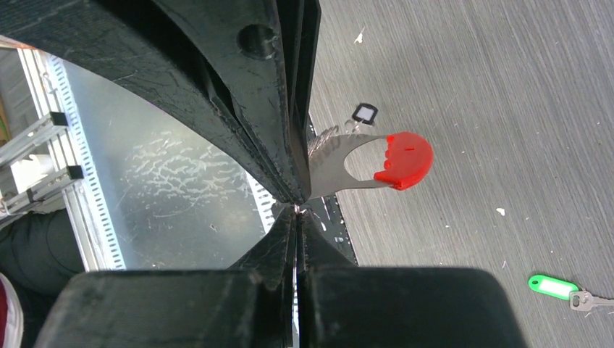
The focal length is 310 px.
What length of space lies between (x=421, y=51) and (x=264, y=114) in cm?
36.5

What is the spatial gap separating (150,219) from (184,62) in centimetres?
58.2

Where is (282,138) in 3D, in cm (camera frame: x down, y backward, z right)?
(-1.2, -9.6, -0.6)

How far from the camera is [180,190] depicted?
21.53 inches

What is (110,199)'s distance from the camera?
618 mm

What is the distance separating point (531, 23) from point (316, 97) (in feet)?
0.86

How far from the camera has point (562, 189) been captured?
1.136ft

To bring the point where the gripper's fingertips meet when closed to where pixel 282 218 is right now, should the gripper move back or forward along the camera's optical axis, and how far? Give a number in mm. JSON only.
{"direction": "back", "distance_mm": 23}

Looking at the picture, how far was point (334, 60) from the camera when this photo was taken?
427mm

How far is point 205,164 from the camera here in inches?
20.53

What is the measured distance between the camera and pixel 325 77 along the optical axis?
0.43 meters

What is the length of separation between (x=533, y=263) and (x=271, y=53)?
42.5 cm

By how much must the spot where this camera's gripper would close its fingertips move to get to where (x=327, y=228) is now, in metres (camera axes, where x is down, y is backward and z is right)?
(0.056, -0.306, 0.039)

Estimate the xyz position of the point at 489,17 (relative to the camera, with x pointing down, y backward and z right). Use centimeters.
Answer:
(-18.4, -35.5, 21.4)

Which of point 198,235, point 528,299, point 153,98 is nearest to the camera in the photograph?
point 153,98

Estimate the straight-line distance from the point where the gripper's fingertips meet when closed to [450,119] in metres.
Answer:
0.31

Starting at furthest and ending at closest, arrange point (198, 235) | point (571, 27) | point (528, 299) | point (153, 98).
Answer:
point (198, 235) → point (528, 299) → point (571, 27) → point (153, 98)

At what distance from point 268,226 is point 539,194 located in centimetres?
35.7

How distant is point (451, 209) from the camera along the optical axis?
0.39 m

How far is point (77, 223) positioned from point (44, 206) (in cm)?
11.0

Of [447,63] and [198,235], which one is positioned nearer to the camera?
[447,63]

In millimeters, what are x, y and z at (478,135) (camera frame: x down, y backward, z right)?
(-50, -372, 209)

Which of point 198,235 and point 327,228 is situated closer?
point 327,228

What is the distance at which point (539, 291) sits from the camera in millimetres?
361

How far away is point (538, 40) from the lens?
0.34 metres

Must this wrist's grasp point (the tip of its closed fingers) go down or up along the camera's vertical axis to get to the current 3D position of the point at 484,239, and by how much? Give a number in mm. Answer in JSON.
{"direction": "down", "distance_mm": 57}

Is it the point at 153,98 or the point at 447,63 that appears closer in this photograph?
the point at 153,98
